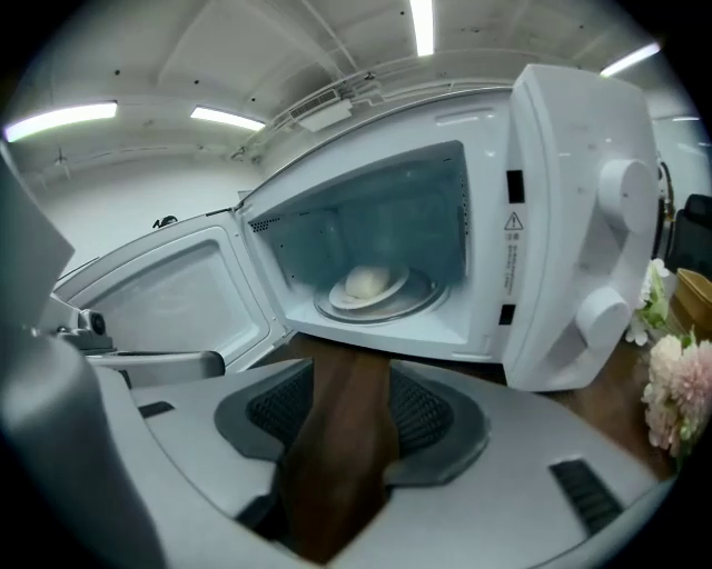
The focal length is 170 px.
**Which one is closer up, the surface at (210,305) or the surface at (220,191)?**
The surface at (210,305).

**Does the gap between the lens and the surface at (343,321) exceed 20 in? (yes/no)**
No.

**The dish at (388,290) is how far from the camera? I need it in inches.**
10.1 in.

